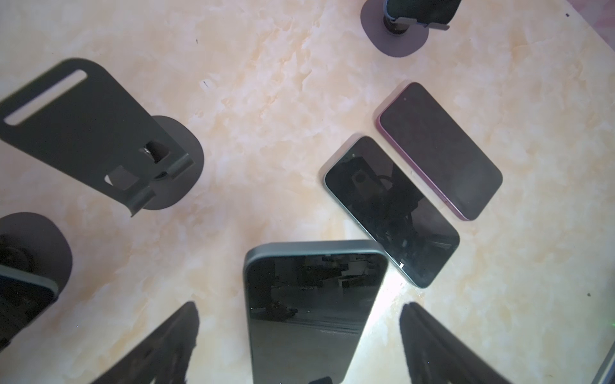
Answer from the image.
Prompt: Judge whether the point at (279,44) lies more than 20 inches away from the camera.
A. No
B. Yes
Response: A.

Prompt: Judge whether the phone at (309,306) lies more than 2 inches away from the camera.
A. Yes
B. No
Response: A.

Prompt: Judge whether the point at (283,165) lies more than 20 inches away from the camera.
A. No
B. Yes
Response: A.

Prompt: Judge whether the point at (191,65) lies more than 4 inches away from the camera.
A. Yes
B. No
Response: A.

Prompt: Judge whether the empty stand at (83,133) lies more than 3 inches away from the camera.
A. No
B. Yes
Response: B.

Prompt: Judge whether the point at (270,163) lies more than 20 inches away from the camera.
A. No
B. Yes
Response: A.

